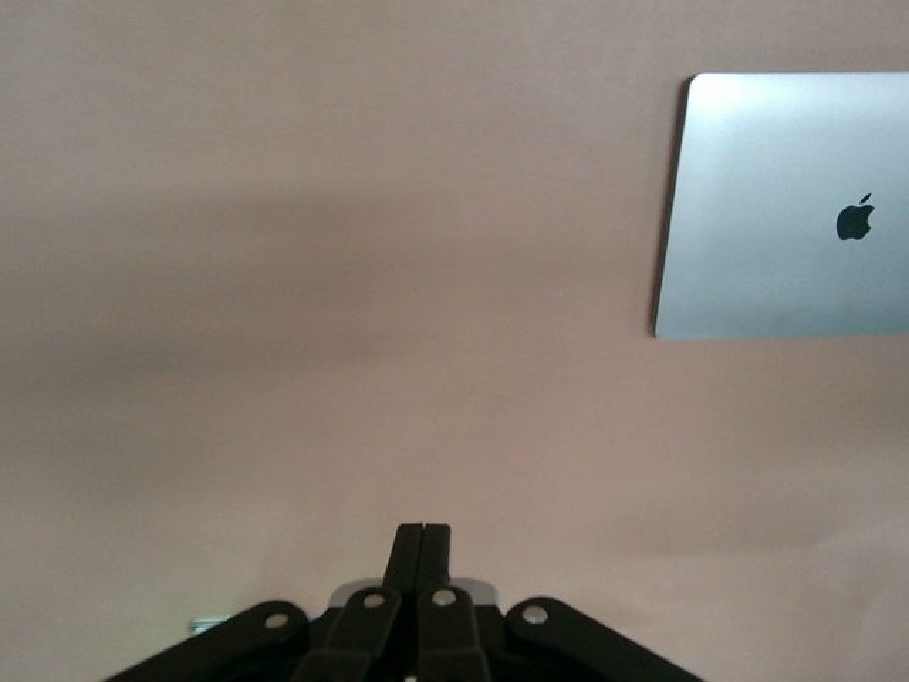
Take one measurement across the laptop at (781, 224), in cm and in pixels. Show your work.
Physical size ≈ 21.4 cm
Opposite edges: (781, 74), (781, 336)
Apparent size = 336 - 74 = 262 px
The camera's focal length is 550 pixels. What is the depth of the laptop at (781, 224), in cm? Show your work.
Distance = focal length · physical size / apparent size = 550 · 21.4 / 262 = 44.9 cm
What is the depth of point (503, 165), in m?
0.418
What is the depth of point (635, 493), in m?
0.558
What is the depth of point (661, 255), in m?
0.455
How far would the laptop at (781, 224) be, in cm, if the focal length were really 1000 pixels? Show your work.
Distance = focal length · physical size / apparent size = 1000 · 21.4 / 262 = 81.7 cm
